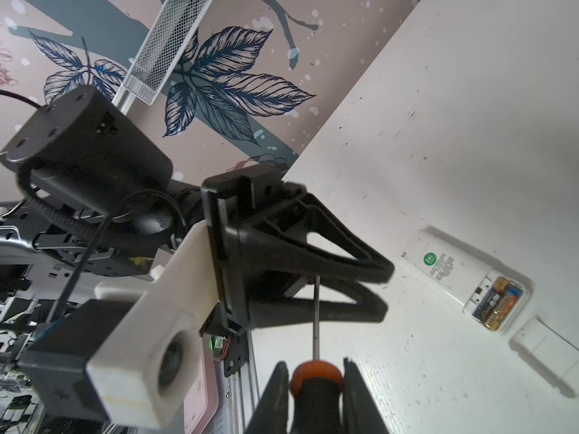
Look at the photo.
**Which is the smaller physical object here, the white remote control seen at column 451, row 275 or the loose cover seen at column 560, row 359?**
The loose cover

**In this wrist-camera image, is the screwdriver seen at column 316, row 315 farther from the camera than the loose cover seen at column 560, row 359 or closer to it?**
Closer

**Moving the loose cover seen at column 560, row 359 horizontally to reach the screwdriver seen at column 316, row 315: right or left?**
Left

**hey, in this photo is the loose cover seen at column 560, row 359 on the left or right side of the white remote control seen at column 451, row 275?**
Right

